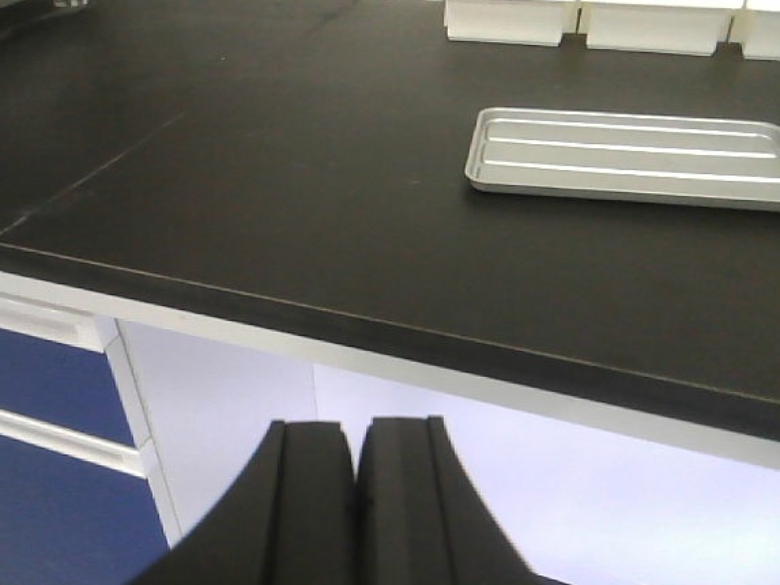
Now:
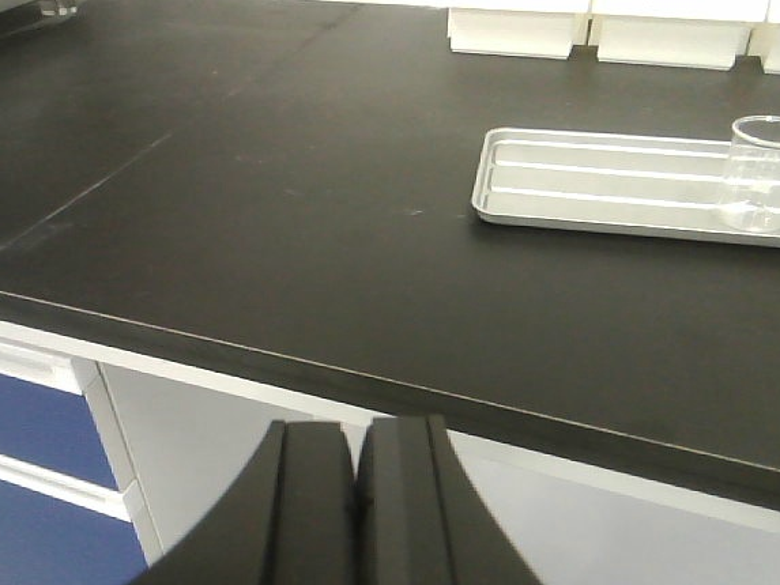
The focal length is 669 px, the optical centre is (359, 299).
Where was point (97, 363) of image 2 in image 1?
[117, 322]
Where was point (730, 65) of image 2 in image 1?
[712, 51]
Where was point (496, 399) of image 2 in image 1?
[486, 337]
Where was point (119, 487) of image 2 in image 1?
[136, 444]
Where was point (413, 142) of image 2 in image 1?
[412, 120]
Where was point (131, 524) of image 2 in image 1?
[146, 481]
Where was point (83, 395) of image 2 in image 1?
[105, 353]
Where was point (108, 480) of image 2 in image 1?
[125, 438]
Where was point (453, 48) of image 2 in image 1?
[450, 36]
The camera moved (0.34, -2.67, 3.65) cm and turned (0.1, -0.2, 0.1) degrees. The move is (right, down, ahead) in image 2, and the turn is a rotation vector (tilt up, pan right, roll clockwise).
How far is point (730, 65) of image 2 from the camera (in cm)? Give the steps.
Match in image 1: (712, 51)
Lens distortion: small
Without the rotation = (712, 51) rotated by (-0.1, 0.2, -0.1) degrees = (714, 51)
Disparity in x = 714 - 730 = -16 px
Pixels from centre = 714 - 359 = 355 px
Depth = (focal length * move right - pixels from centre * move ahead) / disparity = (669 * 0.34 - 355 * 3.65) / (-16) = (227.46 - 1295.75) / (-16) = -1068.29 / (-16) = 66.8 cm
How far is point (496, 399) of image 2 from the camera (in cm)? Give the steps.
Match in image 1: (486, 337)
Lens distortion: small
Without the rotation = (486, 337) rotated by (-0.1, 0.2, -0.1) degrees = (489, 338)
Disparity in y = 338 - 399 = -61 px
Pixels from centre = 338 - 299 = 39 px
Depth = (focal length * move down - pixels from centre * move ahead) / disparity = (669 * (-2.67) - 39 * 3.65) / (-61) = (-1786.23 - 142.35) / (-61) = -1928.58 / (-61) = 31.6 cm
